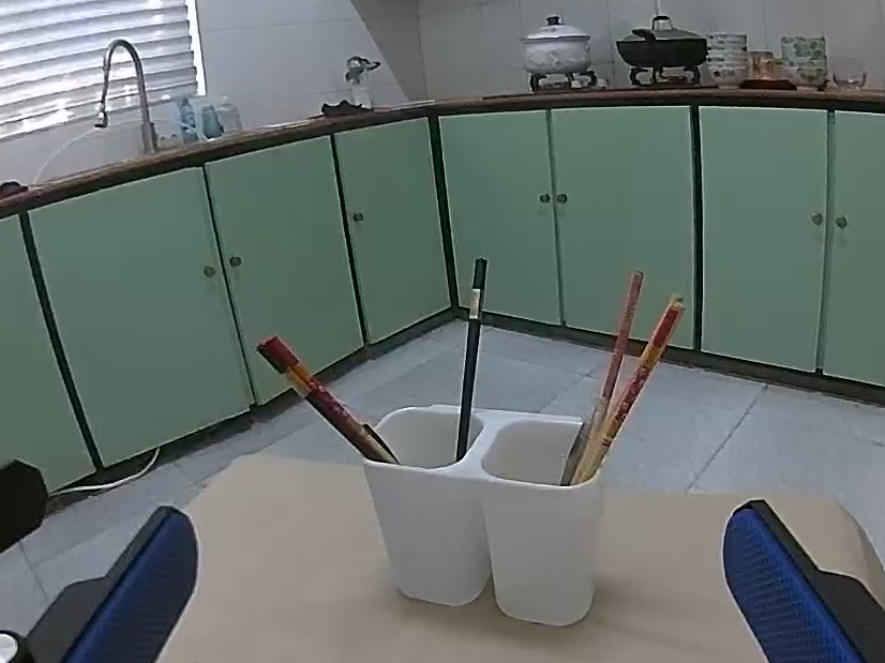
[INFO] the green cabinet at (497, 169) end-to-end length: 683 mm
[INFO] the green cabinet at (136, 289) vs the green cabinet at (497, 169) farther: the green cabinet at (497, 169)
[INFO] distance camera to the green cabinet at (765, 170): 1483 mm
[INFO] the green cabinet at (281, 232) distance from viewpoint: 1768 mm
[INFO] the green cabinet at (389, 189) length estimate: 670 mm
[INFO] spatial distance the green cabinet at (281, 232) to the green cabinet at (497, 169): 724 mm
